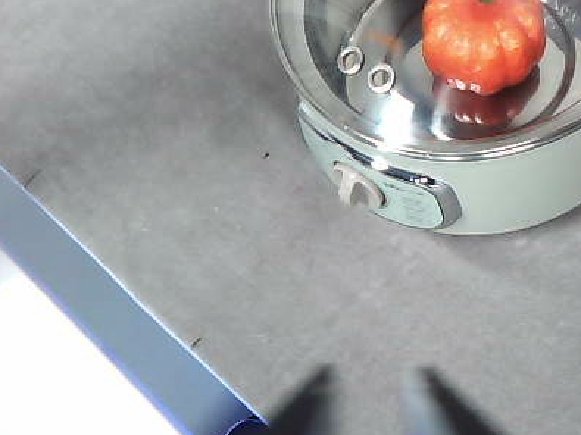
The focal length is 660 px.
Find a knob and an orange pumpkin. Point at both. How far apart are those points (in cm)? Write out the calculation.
Knob: at (355, 188), depth ~ 41.2 cm
Orange pumpkin: at (483, 30), depth ~ 40.5 cm
Gap in the image plane ~ 12.4 cm
Depth gap = 41.2 - 40.5 = 0.7 cm
Straight-line distance = sqrt(gap in the image plane**2 + depth gap**2) = sqrt(12.4**2 + 0.7**2) = 12.4 cm
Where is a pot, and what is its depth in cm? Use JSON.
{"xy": [403, 150], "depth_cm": 36.4}
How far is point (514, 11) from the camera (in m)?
0.404
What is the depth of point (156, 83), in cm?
58.0
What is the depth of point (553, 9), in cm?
48.6
